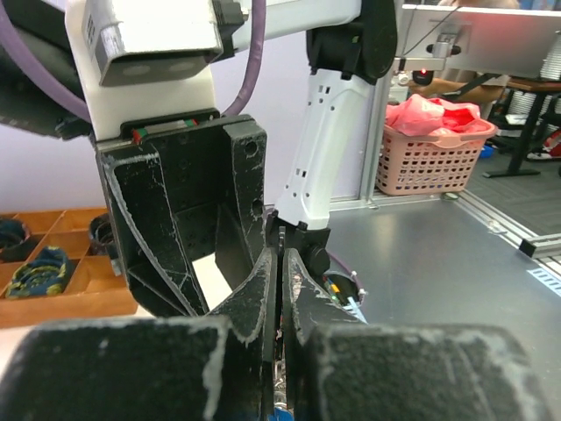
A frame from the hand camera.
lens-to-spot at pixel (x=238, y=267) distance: 0.195 meters
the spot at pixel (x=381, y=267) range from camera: 0.617 meters
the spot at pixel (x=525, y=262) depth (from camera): 0.636 meters
